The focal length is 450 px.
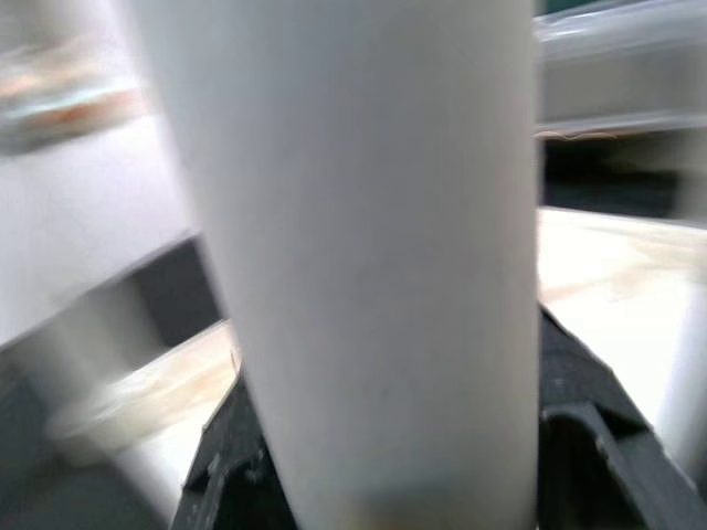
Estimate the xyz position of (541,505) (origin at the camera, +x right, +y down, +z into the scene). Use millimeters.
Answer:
(26, 34, 61)

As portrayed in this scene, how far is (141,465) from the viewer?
283mm

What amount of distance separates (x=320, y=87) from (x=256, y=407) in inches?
1.64

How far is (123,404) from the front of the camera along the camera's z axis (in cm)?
32.4

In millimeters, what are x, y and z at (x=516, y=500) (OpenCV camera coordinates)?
(22, 32, 60)

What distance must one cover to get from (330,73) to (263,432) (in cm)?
4.6

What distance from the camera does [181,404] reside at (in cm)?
32.4

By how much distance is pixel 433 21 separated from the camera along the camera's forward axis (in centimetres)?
4.7

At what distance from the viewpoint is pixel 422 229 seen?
0.177 feet

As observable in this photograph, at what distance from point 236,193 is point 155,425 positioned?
30.9 centimetres

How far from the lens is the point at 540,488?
0.061m

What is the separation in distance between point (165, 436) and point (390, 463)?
0.295m

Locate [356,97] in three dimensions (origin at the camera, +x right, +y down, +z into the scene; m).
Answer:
(0.000, -0.018, 0.049)

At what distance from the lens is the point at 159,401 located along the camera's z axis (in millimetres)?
328

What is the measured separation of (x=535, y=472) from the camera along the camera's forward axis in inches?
2.38

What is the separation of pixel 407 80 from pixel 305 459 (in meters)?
0.047

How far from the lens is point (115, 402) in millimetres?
326
